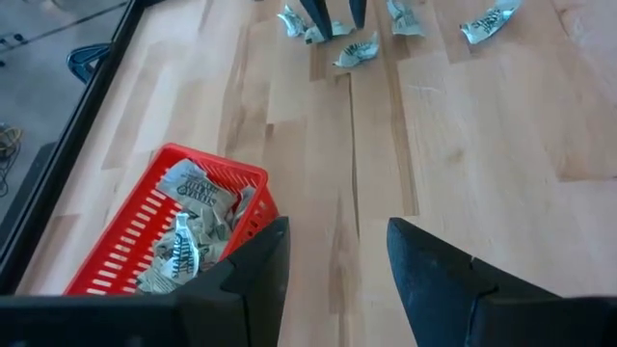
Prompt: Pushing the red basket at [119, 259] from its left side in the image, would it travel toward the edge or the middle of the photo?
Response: The middle.

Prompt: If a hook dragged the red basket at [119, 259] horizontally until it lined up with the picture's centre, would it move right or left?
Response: Right.

